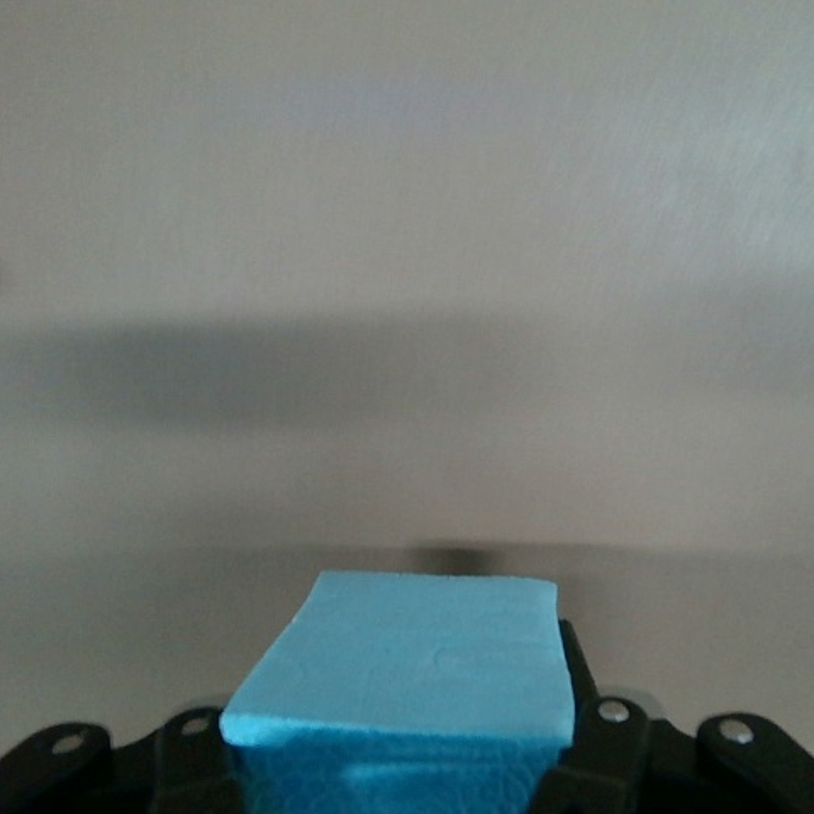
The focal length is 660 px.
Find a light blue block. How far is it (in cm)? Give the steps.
Position in the image: (411, 694)
Endpoints: (238, 692), (570, 692)
Apparent span = 570 − 238 = 332 px
Real span ≈ 5.7 cm
Distance = focal length × real span ÷ apparent span = 660 × 5.7 ÷ 332 = 11.3 cm
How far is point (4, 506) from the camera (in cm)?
19.5
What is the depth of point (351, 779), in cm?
10.4
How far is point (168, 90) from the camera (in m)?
0.169
